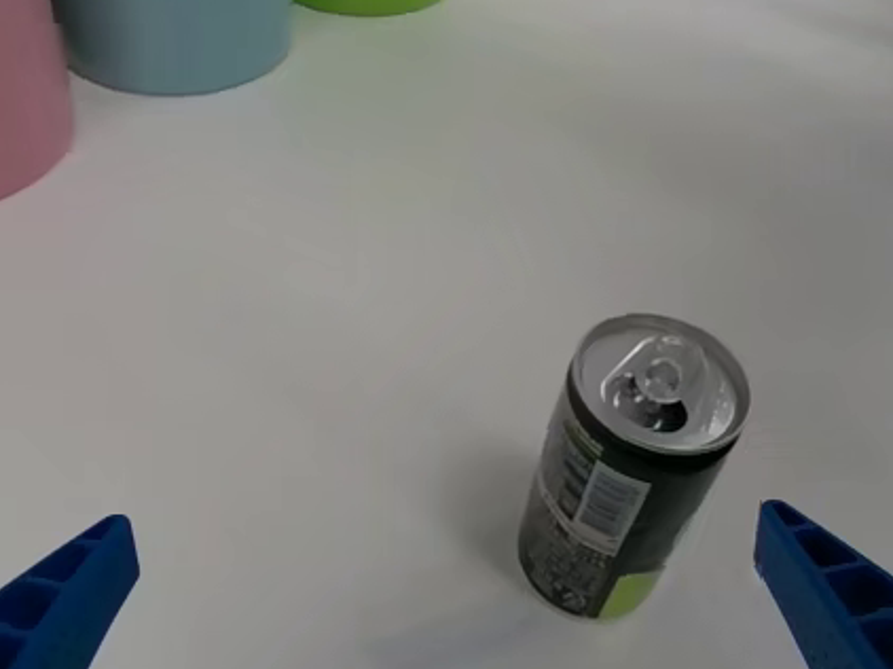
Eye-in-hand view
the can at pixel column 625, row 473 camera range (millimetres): 234
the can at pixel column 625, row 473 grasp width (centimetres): 5.1
